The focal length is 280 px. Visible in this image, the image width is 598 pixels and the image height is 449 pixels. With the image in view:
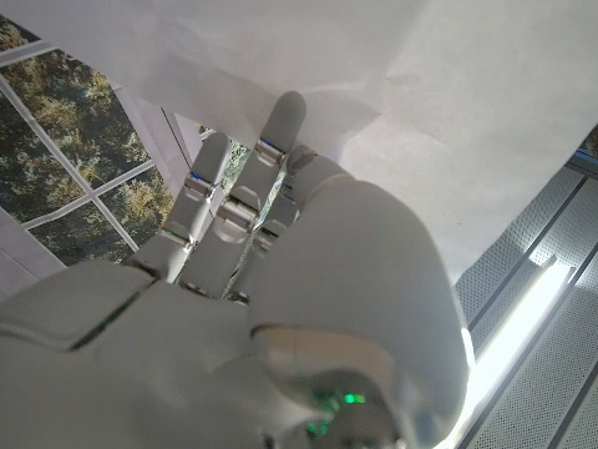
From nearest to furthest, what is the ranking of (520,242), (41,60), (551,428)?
(41,60)
(551,428)
(520,242)

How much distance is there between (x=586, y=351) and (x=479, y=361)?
41.6cm

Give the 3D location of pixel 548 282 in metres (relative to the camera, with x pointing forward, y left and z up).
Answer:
(1.390, -1.172, -0.257)

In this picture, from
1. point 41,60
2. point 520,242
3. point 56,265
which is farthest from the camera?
point 520,242

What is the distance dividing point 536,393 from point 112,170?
1.587 meters

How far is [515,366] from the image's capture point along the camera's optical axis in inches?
47.39

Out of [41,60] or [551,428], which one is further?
[551,428]

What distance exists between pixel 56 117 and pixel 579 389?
1.783 m

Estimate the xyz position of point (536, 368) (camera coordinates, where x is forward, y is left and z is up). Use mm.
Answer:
(1188, -964, -547)

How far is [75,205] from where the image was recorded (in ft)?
1.506

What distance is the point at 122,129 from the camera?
449mm

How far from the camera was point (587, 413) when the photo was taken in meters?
1.096

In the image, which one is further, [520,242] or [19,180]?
[520,242]

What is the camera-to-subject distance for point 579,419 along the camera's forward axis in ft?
3.561

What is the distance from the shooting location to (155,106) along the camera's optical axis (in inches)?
18.38

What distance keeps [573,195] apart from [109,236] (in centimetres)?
223.6

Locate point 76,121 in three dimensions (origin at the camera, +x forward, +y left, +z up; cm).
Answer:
(40.4, 34.1, 14.5)

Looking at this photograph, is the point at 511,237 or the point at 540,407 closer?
the point at 540,407

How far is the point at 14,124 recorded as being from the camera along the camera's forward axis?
36.2 cm

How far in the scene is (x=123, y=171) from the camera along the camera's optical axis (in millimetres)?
483

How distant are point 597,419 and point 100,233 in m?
1.715

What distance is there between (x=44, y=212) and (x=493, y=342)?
1.600 meters

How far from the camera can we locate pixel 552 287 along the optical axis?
1.378m
